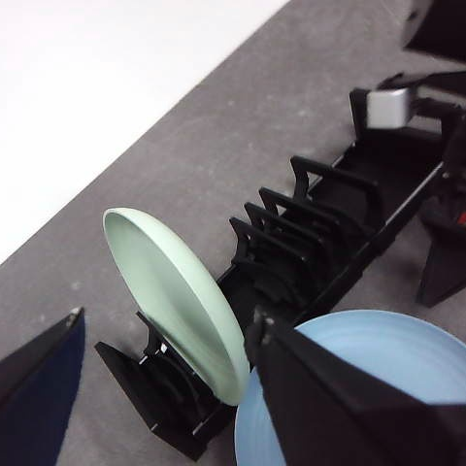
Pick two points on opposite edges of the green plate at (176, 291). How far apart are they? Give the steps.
Physical span: about 17.9 cm
Edges: (107, 210), (248, 379)
Span in pixels = sqrt((248 - 107)^2 + (379 - 210)^2) = 220 px
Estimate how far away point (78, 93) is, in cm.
75.4
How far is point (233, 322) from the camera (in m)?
0.320
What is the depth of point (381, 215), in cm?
42.4
